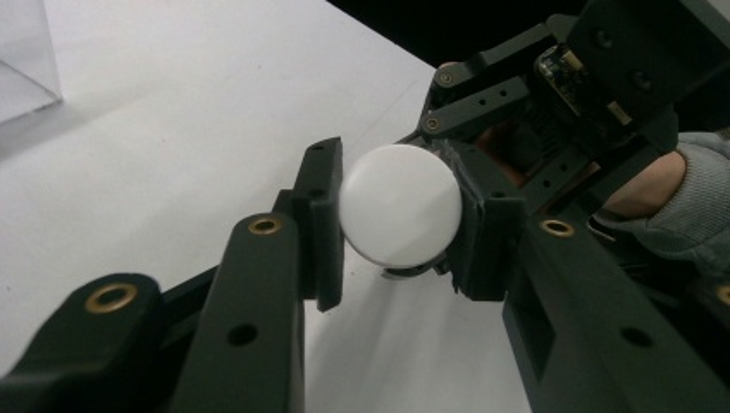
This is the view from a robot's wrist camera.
Between the round white cap @ column 400, row 214 and the surface at column 174, row 124, what's closest to the camera? round white cap @ column 400, row 214
Give me the depth of the surface at column 214, row 176. (Unit: meters) Number only. 0.222
Let me know the depth of the surface at column 37, row 49. (Unit: meters) Number only. 0.184
Work out whether the surface at column 451, row 221 or the surface at column 648, row 181 is the more distant one. surface at column 648, row 181
What's the camera depth reading for the surface at column 38, row 310 (meters)? Number only. 0.146
In this photo, does the surface at column 625, row 116 lie less than 0.3 m from the point the shot was taken from? True or false? True.
